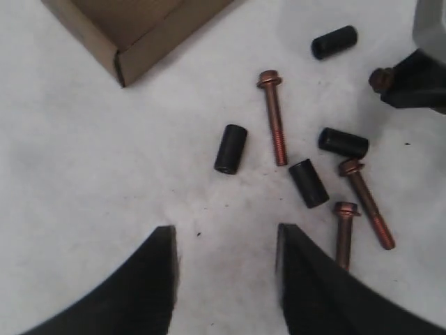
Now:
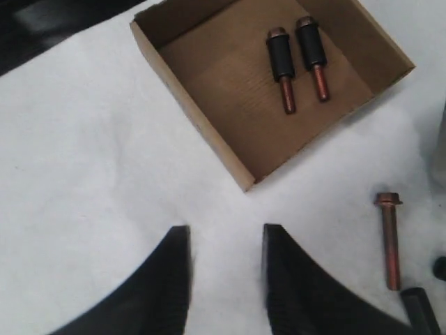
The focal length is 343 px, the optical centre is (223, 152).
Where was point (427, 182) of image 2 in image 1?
[306, 63]
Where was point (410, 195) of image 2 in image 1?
[291, 76]
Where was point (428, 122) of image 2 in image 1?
[302, 6]
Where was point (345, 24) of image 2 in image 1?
out of view
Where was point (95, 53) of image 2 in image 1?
out of view
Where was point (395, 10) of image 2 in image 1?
out of view
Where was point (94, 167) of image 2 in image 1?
out of view
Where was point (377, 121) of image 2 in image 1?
[253, 8]
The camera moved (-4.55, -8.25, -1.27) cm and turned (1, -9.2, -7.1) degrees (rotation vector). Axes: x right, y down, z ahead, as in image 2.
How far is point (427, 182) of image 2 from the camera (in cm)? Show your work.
Match in image 1: (306, 63)
Lens distortion: small
With the camera's turn undone = (306, 63) rotated by (-1, 9.2, 7.1) degrees = (377, 80)
Disparity in y = 80 − 182 = -102 px
Pixels from centre = 80 − 152 = -72 px
Depth = (focal length × move down − pixels from centre × move ahead) / disparity = (343 × (-8.25) − (-72) × (-1.27)) / (-102) = (-2829.75 − 91.44) / (-102) = -2921.19 / (-102) = 28.6 cm
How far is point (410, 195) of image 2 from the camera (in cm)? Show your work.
Match in image 1: (291, 76)
Lens distortion: small
With the camera's turn undone = (291, 76) rotated by (-1, 9.2, 7.1) degrees = (359, 92)
Disparity in y = 92 − 195 = -103 px
Pixels from centre = 92 − 152 = -60 px
Depth = (focal length × move down − pixels from centre × move ahead) / disparity = (343 × (-8.25) − (-60) × (-1.27)) / (-103) = (-2829.75 − 76.2) / (-103) = -2905.95 / (-103) = 28.2 cm
